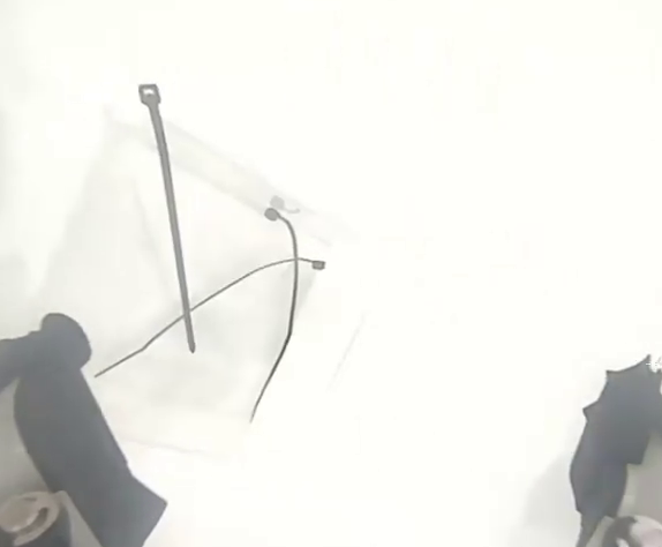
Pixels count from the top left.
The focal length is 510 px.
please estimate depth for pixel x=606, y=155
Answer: Pixel x=606, y=155 sits about 30.1 cm away.
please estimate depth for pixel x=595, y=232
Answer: Pixel x=595, y=232 sits about 31.0 cm away.
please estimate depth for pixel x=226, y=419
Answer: Pixel x=226, y=419 sits about 21.9 cm away.
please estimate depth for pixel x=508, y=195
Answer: Pixel x=508, y=195 sits about 27.1 cm away.
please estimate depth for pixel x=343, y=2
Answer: Pixel x=343, y=2 sits about 21.3 cm away.
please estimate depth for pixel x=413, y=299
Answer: Pixel x=413, y=299 sits about 25.6 cm away.
